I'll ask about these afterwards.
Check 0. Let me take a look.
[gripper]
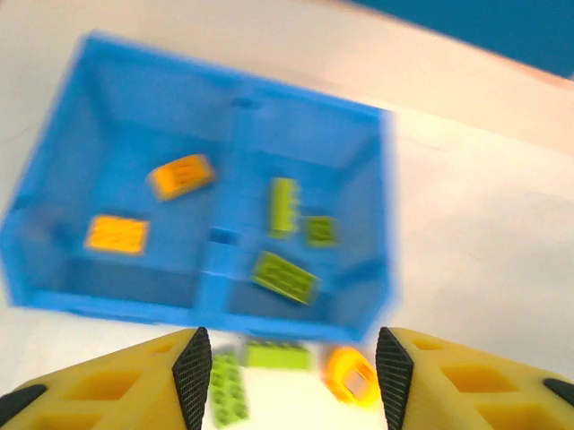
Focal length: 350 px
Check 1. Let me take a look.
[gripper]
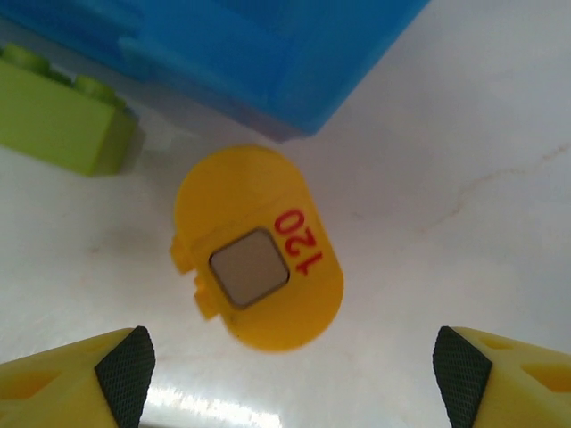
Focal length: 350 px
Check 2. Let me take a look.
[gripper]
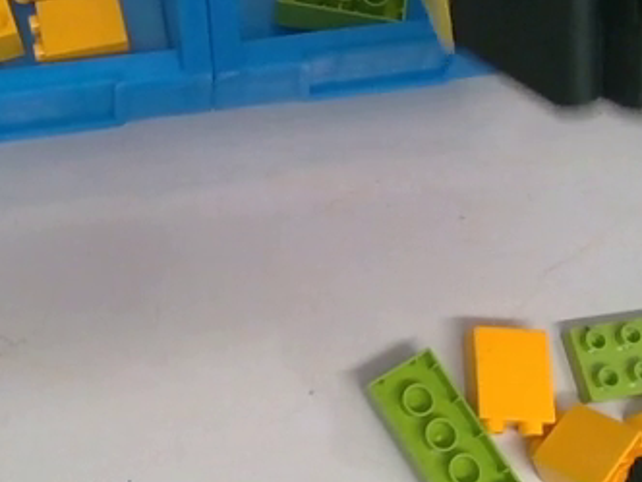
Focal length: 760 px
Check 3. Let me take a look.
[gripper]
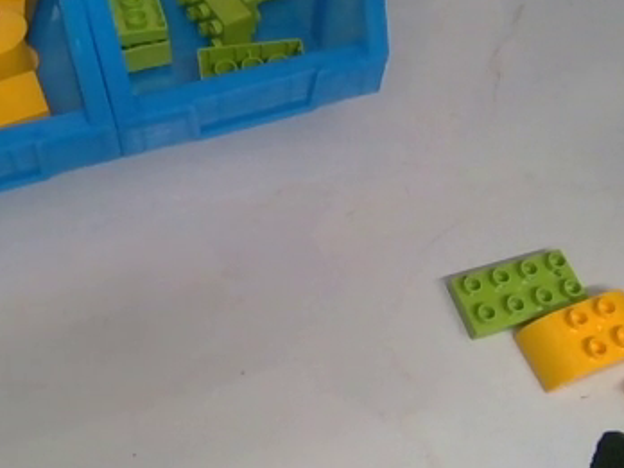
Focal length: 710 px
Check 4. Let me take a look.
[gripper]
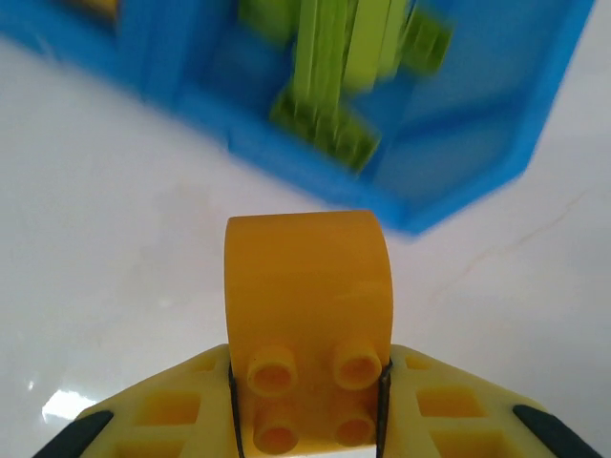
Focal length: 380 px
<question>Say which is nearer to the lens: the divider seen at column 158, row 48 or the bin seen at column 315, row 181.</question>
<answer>The divider</answer>
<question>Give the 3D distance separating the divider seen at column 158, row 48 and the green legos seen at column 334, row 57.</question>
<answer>Around 10.0 cm</answer>
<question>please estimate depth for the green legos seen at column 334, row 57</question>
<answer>Around 20.5 cm</answer>
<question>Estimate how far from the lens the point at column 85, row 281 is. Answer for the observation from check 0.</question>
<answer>Around 34.1 cm</answer>
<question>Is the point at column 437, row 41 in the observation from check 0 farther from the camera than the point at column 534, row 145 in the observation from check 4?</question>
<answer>Yes</answer>
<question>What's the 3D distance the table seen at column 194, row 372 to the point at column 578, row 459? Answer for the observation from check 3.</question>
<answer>Around 18.4 cm</answer>
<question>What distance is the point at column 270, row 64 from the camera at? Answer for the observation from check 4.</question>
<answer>Around 22.7 cm</answer>
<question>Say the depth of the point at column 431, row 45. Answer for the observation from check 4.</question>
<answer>Around 23.7 cm</answer>
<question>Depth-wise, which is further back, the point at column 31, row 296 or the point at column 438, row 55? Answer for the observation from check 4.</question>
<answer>The point at column 438, row 55</answer>
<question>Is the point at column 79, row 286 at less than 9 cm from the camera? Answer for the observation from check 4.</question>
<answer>No</answer>
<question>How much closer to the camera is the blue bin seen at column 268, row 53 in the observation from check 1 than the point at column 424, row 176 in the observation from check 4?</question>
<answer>13.5 cm</answer>
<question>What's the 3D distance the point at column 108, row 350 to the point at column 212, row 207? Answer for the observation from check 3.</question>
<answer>Around 9.8 cm</answer>
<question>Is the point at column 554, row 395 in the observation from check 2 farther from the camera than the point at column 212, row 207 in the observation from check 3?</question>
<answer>No</answer>
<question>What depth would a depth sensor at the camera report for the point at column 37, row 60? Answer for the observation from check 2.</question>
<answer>Around 33.4 cm</answer>
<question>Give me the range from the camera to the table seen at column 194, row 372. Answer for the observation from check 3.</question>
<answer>Around 34.6 cm</answer>
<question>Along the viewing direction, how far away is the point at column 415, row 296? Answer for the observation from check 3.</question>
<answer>Around 37.7 cm</answer>
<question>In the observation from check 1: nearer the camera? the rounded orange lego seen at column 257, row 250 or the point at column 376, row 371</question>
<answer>The rounded orange lego seen at column 257, row 250</answer>
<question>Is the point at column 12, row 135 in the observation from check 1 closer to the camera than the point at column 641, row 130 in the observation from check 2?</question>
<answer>Yes</answer>
